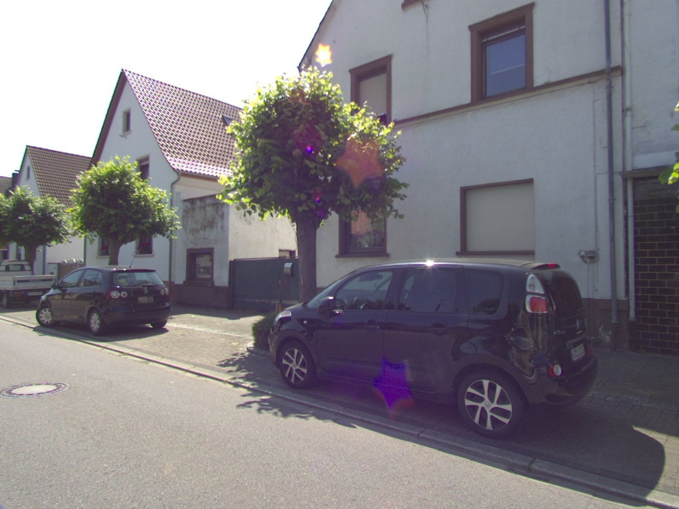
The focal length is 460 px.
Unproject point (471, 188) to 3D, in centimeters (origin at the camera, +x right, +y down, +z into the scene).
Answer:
(287, -141, 1009)

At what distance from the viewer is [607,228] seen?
8436 mm

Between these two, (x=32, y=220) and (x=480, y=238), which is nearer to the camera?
(x=480, y=238)

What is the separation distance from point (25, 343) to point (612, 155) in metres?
11.8

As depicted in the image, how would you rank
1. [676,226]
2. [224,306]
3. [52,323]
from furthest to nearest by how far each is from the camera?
[224,306] > [52,323] > [676,226]

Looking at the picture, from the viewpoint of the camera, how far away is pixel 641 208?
26.8ft

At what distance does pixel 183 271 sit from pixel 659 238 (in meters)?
15.0

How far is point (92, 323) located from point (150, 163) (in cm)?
1100

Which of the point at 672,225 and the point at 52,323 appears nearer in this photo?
the point at 672,225

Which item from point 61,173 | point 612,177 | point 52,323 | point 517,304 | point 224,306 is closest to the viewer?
point 517,304

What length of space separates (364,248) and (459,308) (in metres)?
7.69

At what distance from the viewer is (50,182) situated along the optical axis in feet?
96.4

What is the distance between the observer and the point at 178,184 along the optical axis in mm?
18070

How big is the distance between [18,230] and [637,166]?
896 inches

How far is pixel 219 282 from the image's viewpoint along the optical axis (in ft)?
52.5

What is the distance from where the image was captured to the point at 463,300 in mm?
4500

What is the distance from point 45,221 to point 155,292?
42.0 ft

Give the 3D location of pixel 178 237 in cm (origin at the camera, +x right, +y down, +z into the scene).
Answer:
(-640, -65, 1787)

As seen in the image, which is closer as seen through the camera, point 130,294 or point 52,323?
point 130,294

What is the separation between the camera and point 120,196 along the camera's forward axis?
13.9 metres

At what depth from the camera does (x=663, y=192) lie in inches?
315

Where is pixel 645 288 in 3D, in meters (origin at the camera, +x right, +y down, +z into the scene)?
(5.28, 0.56, 8.09)

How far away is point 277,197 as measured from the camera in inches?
346
